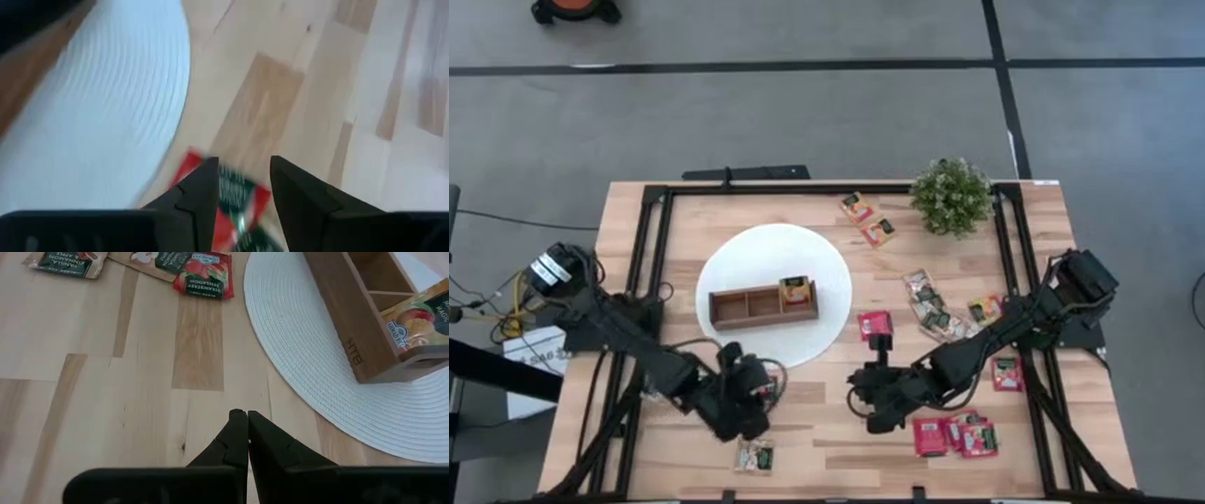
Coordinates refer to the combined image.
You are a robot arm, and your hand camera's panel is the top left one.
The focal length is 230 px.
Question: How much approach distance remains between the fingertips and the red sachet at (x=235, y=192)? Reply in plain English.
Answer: The red sachet at (x=235, y=192) lies ahead of the gripper tips, along the gripper axis, by 0.035 metres.

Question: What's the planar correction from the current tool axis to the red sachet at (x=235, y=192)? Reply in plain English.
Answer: For the TCP to aim directly at the red sachet at (x=235, y=192), the required in-plane correction is 0.004 metres to the left and 0.040 metres down.

